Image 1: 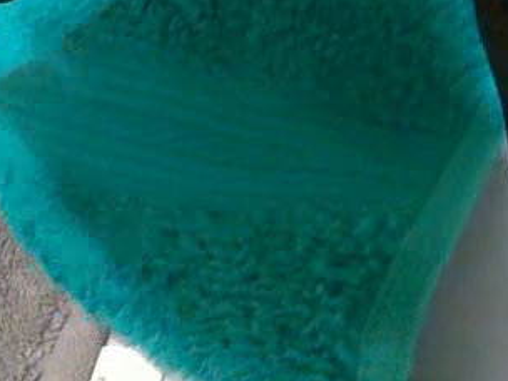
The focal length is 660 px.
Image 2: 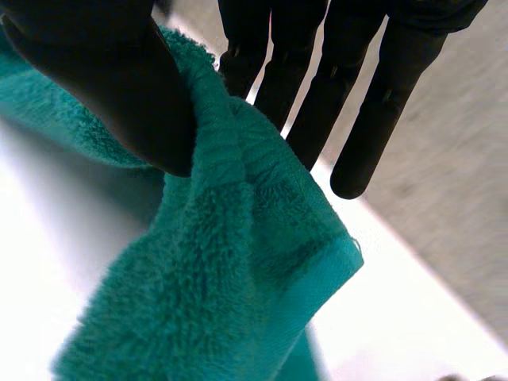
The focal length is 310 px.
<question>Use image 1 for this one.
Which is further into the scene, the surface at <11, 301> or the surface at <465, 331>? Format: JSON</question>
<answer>{"estimate": "surface at <11, 301>"}</answer>
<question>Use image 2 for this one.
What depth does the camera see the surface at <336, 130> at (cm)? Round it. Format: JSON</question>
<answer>{"estimate_cm": 61}</answer>
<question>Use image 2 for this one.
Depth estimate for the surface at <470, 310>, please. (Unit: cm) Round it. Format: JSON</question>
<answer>{"estimate_cm": 50}</answer>
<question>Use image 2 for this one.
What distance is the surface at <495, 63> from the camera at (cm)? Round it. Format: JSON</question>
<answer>{"estimate_cm": 44}</answer>
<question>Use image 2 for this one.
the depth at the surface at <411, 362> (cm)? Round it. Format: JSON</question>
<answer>{"estimate_cm": 34}</answer>
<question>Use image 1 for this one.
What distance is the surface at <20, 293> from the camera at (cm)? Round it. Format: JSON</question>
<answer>{"estimate_cm": 19}</answer>
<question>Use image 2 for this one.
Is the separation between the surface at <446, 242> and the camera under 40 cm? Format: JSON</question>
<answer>{"estimate": false}</answer>
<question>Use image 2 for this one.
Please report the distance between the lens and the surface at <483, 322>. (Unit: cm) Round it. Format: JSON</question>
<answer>{"estimate_cm": 49}</answer>
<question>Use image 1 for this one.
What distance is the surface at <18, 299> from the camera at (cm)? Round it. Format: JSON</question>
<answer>{"estimate_cm": 19}</answer>
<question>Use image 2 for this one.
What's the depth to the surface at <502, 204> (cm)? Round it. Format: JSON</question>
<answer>{"estimate_cm": 46}</answer>
